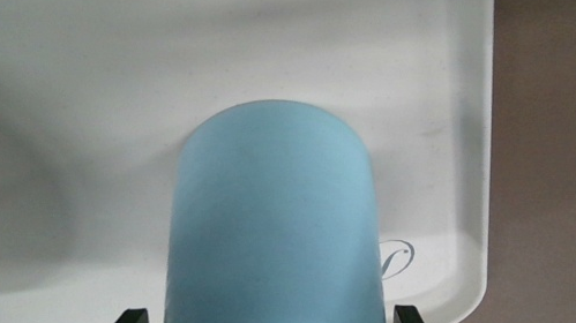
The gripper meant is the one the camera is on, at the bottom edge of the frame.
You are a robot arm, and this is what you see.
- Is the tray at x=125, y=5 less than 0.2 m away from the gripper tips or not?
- Yes
